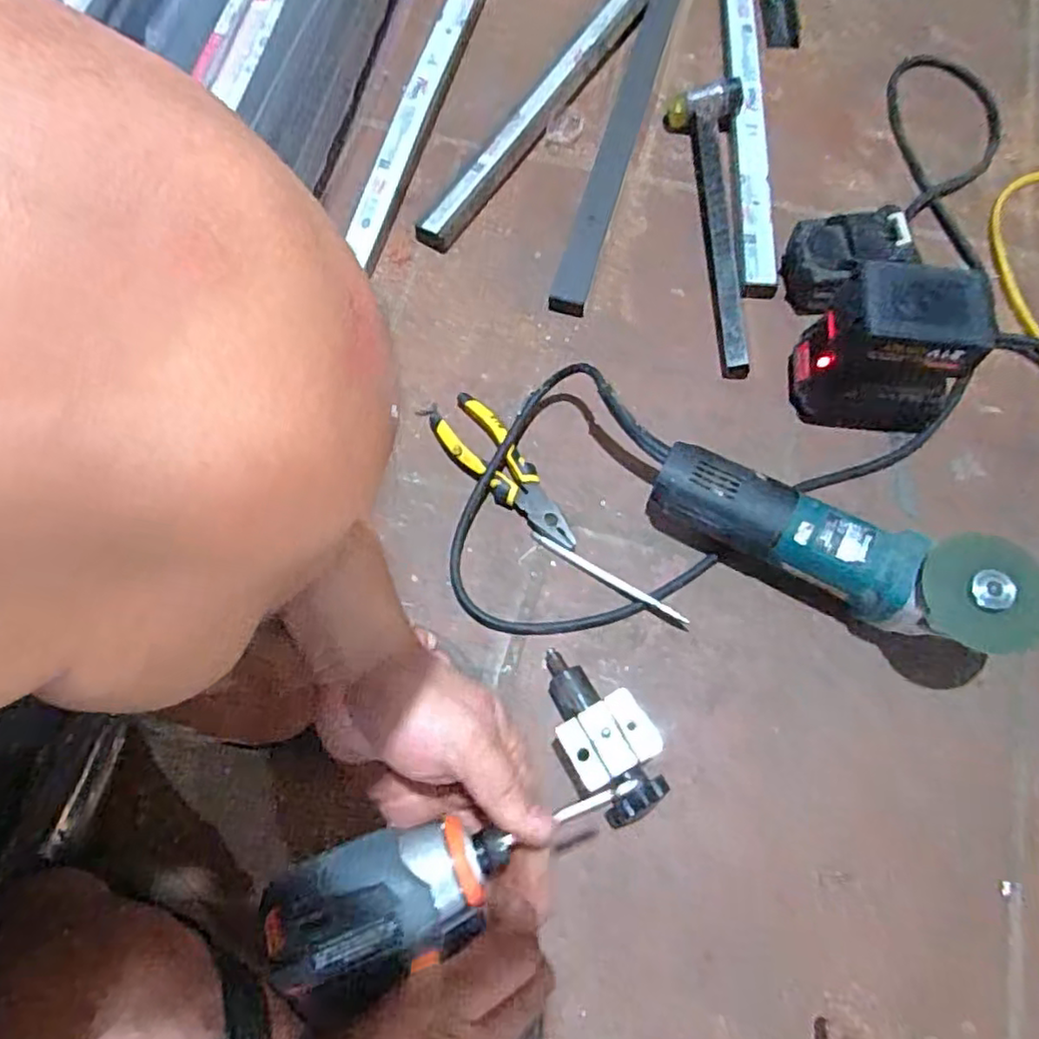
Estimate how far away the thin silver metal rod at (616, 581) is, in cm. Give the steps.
Edges: (532, 536), (688, 625)
Real size parallel to the image plane ≈ 15.3 cm
Size in pixels = √((688 − 532)² + (625 − 536)²) = 180 px
Focal length ≈ 670 px
Distance = focal length × real size ÷ size in pixels = 670 × 15.3 ÷ 180 = 57.0 cm
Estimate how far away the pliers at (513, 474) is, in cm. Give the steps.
Edges: (435, 405), (565, 547)
Real size parallel to the image plane ≈ 17.3 cm
Size in pixels = √((565 − 435)² + (547 − 405)²) = 193 px
Distance = focal length × real size ÷ size in pixels = 670 × 17.3 ÷ 193 = 60.1 cm
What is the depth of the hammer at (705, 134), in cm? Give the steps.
Edges: (714, 83), (723, 377)
Real size parallel to the image plane ≈ 30.1 cm
Size in pixels = √((723 − 714)² + (377 − 83)²) = 294 px
Distance = focal length × real size ÷ size in pixels = 670 × 30.1 ÷ 294 = 68.6 cm
